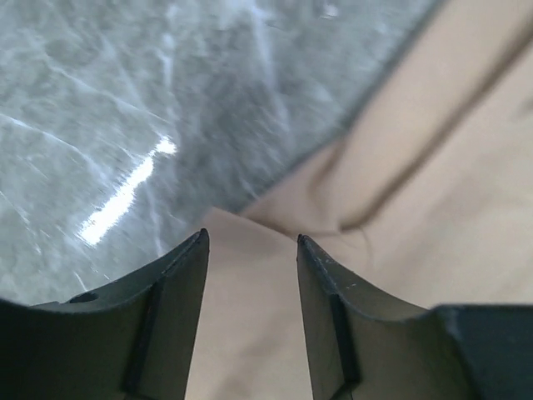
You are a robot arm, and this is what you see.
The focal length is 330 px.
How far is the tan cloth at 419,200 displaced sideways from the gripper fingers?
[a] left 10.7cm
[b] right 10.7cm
[b]
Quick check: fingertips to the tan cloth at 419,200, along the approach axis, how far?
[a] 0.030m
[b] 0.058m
[b]
